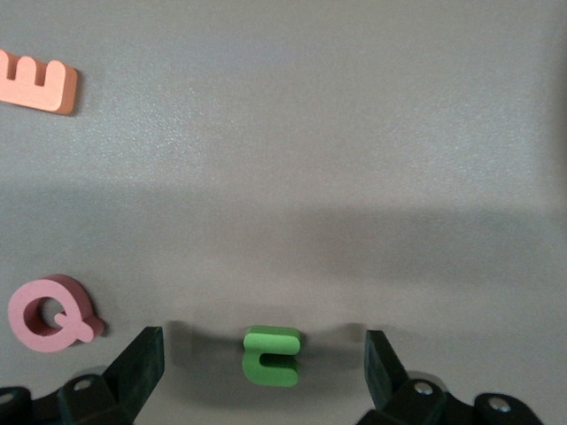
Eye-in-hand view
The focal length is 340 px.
**Question:** How far would the fingers have to move in a straight line to touch the green letter at (x=271, y=356)?
**Answer:** 0.5 in

